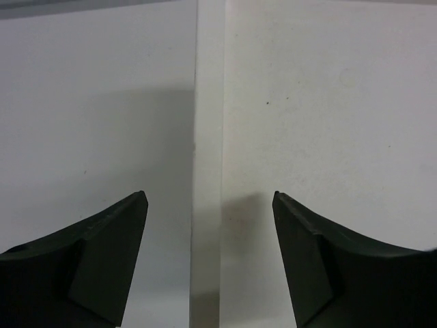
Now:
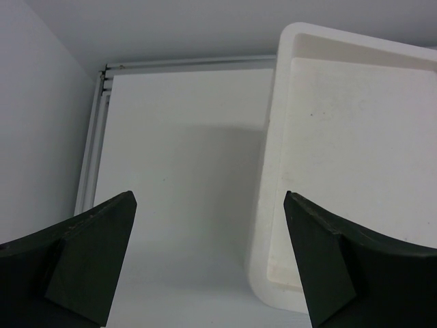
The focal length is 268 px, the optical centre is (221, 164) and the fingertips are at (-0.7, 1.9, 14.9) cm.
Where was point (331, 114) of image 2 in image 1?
[298, 99]
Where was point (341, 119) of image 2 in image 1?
[314, 107]
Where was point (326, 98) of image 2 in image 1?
[289, 69]
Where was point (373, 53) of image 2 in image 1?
out of view
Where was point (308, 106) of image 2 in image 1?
[262, 87]
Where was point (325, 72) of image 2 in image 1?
[285, 22]
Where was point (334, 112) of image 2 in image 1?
[303, 95]
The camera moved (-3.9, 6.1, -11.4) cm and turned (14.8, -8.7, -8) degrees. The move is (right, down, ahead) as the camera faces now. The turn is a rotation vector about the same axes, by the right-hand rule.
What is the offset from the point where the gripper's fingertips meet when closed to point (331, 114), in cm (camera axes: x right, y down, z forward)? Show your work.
In image 1: (298, 99)
Lens distortion: small
Without the rotation = (298, 99) rotated by (-14.8, 8.7, 8) degrees = (346, 182)
Parallax in y = 182 - 114 = 68 px
Pixels from centre = 182 - 164 = 18 px
Depth = (focal length * move down - pixels from centre * move ahead) / parallax = (268 * 6.1 - 18 * (-11.4)) / 68 = (1634.8 - (-205.2)) / 68 = 1840 / 68 = 27.1 cm
Right of the camera = (x - centre x) * depth / focal length = (331 - 221) * 27.1 / 268 = 11.1 cm
Down from the camera = (y - centre y) * depth / focal length = (114 - 164) * 27.1 / 268 = -5.1 cm
Offset = (right, down, depth) - fingertips = (11.1, -5.1, 27.1) - (-0.7, 1.9, 14.9) = (11.8, -7.0, 12.2) cm
Would closing now pinch that exact spot? no
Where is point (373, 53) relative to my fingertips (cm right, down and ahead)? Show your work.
In image 1: out of view, so can't triangulate
Depth by eye: about 28.2 cm
Right of the camera: about 16.3 cm
Down from the camera: about -11.8 cm
Offset = (right, down, depth) - fingertips = (16.3, -11.8, 28.2) - (-0.7, 1.9, 14.9) = (17.0, -13.7, 13.3) cm
Would closing now pinch that exact spot? no
